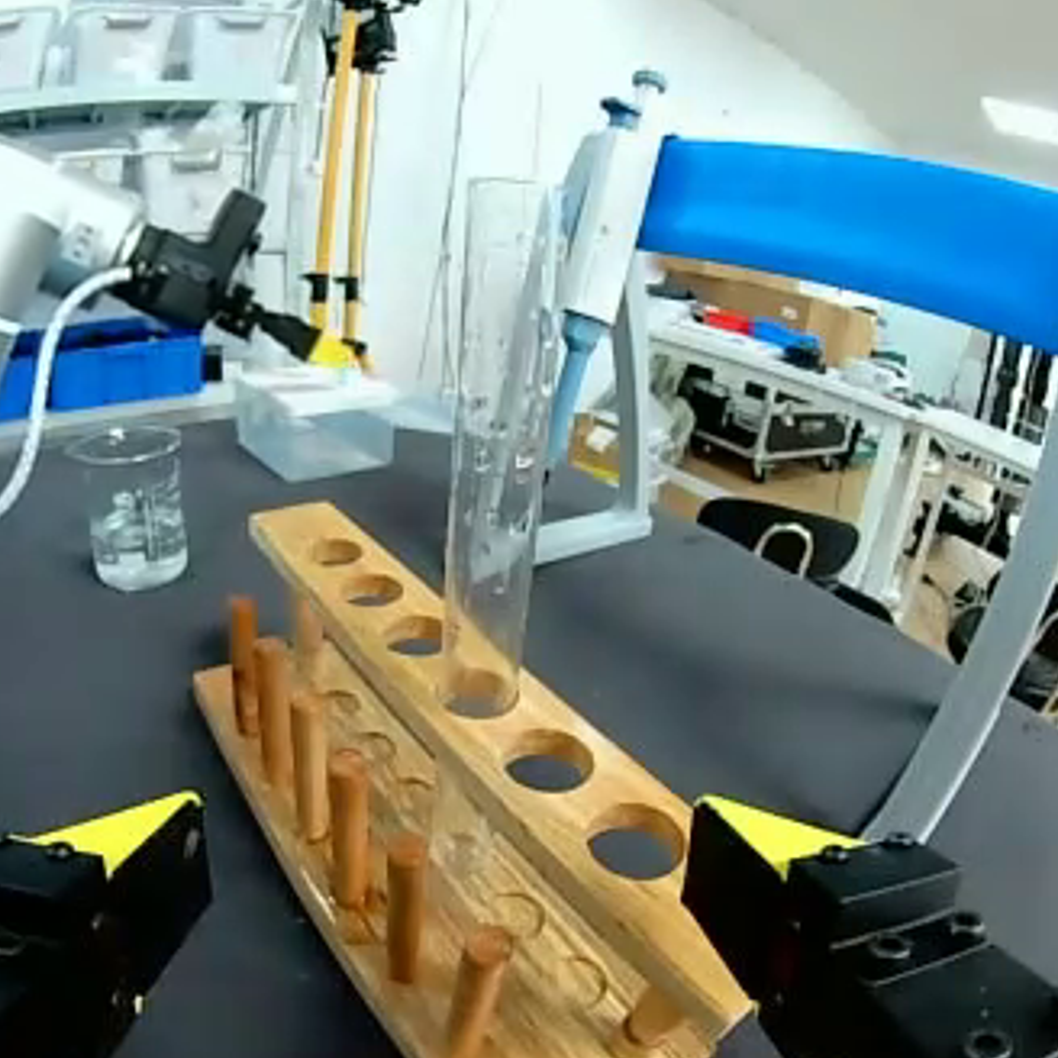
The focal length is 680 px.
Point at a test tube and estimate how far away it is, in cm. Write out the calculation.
Location: (508, 362)
Edge pixels: (453, 445), (543, 451)
Size in pixels = sqrt((543 - 453)^2 + (451 - 445)^2) = 90 px
Actual size: about 1.9 cm
Distance = focal length * actual size / size in pixels = 680 * 1.9 / 90 = 14.4 cm
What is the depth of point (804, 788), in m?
0.26
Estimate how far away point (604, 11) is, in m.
2.33
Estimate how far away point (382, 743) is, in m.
0.26
